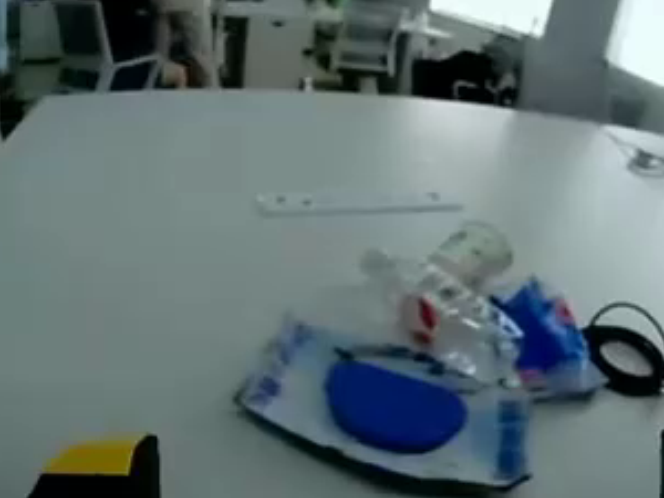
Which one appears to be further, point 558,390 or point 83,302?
point 83,302

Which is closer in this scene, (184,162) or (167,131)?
(184,162)

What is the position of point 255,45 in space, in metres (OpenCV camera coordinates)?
(-0.553, -1.376, 2.971)

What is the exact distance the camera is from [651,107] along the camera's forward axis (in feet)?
7.120

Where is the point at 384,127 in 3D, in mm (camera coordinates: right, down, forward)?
(105, -253, 949)

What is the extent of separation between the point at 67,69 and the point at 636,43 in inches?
128.70

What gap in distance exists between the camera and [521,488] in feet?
0.942

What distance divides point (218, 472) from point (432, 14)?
181.19 inches

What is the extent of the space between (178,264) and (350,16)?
122.11 inches

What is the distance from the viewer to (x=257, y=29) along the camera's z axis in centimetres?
292.2

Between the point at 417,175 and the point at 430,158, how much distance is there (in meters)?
0.099

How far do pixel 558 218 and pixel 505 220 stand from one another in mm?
112

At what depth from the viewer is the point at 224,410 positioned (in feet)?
1.079

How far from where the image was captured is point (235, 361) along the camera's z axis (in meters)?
0.372

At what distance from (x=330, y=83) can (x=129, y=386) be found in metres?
3.267

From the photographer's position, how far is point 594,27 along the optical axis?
2.467 metres

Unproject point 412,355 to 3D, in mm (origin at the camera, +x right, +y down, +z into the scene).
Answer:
(68, 91, 390)

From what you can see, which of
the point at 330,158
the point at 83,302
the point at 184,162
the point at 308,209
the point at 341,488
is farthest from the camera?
the point at 330,158

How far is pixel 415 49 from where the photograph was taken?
3070 millimetres

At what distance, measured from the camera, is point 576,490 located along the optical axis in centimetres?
28.3

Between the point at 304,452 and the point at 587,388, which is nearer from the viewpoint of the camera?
the point at 304,452

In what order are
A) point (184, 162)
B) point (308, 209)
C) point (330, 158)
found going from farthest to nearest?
1. point (330, 158)
2. point (184, 162)
3. point (308, 209)

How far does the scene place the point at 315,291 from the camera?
465mm
